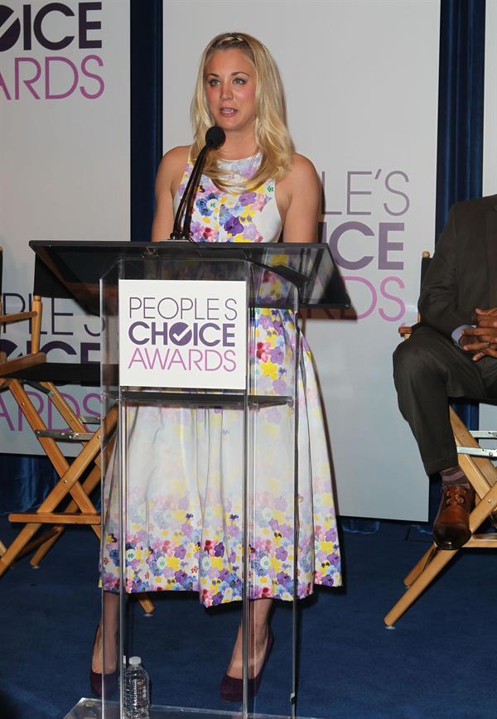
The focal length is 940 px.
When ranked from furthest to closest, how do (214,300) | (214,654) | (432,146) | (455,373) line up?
(432,146), (455,373), (214,654), (214,300)

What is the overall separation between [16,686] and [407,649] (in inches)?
47.3

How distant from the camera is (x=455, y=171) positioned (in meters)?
4.11

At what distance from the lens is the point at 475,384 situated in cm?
327

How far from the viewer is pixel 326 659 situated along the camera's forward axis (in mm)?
2883

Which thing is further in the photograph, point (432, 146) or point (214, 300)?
point (432, 146)

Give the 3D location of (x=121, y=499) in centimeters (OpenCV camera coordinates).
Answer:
(-26, 29, 192)

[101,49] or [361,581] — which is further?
[101,49]

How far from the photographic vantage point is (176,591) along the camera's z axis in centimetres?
226

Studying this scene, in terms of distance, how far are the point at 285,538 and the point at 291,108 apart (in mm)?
2581

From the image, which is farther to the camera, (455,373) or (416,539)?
(416,539)

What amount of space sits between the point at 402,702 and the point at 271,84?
5.68ft

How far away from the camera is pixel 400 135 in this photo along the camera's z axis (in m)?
4.14

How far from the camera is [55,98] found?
4.54 metres

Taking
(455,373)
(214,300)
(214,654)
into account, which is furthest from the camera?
(455,373)

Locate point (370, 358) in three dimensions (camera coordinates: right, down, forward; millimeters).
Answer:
(555, -6, 4270)

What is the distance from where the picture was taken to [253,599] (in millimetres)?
2033

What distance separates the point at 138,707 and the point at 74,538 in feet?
7.02

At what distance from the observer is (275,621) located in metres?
3.02

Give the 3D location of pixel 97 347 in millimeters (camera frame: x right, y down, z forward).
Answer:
(-730, -58, 4539)

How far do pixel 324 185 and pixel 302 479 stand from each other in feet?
7.13

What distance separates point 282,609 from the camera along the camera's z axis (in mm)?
2732

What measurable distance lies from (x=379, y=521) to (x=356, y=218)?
1424 mm
